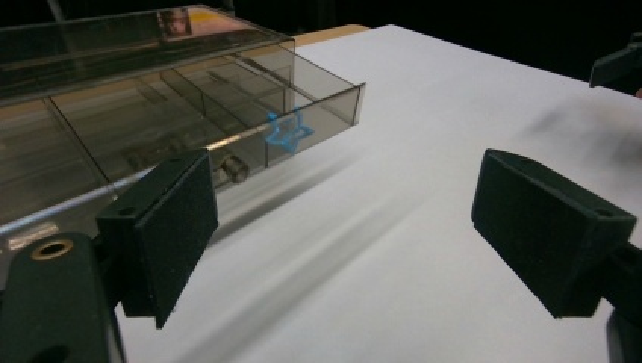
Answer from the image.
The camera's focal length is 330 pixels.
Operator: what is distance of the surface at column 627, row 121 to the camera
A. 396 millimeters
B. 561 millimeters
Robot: A.
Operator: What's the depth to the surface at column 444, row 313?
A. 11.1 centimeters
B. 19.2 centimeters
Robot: B.
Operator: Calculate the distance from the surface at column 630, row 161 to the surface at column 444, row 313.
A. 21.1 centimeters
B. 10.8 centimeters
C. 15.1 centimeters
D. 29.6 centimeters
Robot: D.
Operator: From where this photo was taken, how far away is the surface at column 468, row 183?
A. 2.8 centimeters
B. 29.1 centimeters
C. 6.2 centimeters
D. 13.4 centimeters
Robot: B.
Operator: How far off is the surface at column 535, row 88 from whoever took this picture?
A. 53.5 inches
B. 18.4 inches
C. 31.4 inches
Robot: B.
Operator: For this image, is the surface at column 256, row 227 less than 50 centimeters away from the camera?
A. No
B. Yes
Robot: B.
